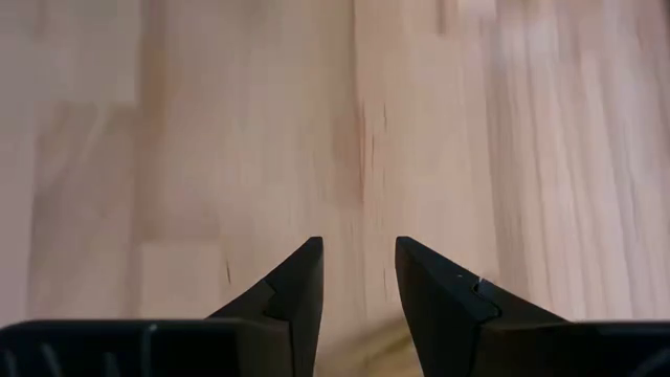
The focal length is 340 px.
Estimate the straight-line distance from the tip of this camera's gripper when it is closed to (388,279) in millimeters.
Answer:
131

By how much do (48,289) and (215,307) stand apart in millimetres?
83

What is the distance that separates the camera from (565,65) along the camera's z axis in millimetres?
313

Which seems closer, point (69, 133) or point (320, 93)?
point (69, 133)

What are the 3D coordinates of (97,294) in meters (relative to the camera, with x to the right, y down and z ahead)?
(-0.124, 0.055, 0.178)

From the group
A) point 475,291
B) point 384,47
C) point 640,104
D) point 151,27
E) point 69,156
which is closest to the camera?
point 475,291

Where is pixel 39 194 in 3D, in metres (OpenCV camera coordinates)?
(-0.153, 0.002, 0.175)

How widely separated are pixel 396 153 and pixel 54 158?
0.21 meters

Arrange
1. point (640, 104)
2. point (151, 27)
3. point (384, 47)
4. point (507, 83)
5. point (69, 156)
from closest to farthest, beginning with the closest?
point (69, 156) < point (151, 27) < point (384, 47) < point (507, 83) < point (640, 104)

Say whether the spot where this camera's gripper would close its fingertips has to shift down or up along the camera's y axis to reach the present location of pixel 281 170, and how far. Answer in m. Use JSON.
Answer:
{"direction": "up", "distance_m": 0.031}

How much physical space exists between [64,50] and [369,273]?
22.3 cm

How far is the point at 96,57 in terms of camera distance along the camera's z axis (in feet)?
0.63

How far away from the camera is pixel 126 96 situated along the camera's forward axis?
194 millimetres

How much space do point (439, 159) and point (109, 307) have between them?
0.23m

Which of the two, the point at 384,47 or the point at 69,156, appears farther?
the point at 384,47

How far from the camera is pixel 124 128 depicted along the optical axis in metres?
0.19

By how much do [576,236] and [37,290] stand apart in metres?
0.38

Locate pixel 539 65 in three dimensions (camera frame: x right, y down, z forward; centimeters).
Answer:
(18.7, -11.3, 30.2)

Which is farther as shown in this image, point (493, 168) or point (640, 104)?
point (640, 104)

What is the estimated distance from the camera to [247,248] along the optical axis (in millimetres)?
204

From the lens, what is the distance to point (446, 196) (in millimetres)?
253

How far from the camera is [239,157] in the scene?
0.21 metres

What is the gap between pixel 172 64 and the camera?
0.670 feet

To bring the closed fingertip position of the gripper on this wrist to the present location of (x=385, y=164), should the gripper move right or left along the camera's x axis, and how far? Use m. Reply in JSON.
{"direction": "right", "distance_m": 0.027}

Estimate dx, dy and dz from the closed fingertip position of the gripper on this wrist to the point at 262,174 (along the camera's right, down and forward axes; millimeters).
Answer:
(-54, -29, 104)

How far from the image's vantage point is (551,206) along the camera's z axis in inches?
11.25
